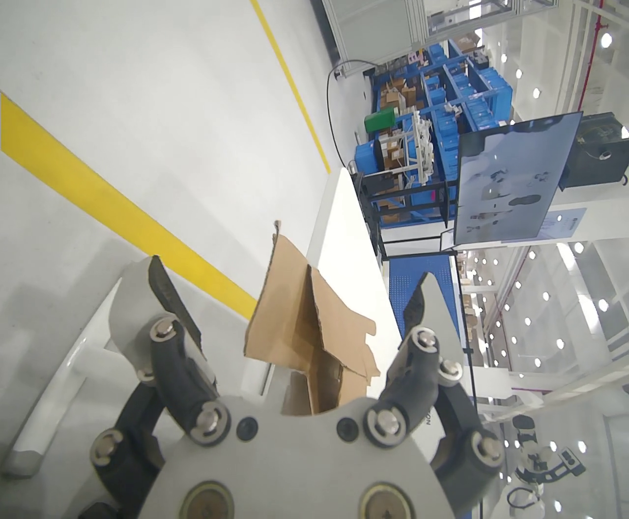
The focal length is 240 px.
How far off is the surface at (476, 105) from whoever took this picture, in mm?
3187
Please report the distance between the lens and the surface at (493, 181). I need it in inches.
78.5
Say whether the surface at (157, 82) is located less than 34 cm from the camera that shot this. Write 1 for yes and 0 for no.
0
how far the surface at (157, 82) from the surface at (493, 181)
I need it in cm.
251.6
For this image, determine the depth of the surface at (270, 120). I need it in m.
1.295
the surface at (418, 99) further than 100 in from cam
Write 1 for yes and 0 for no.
1
